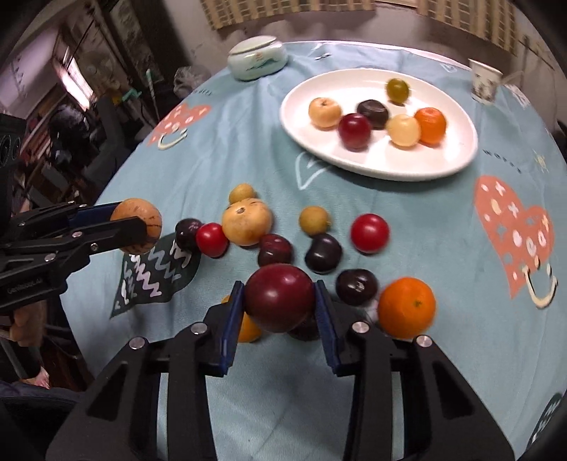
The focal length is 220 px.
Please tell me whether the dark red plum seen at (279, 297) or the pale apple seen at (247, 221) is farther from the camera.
the pale apple
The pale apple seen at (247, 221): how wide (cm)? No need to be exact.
around 4 centimetres
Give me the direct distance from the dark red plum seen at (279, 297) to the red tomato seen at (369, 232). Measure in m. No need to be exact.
around 0.09 metres
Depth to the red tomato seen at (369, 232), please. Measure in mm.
around 153 millimetres
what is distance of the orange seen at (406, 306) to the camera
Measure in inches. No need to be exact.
around 5 inches
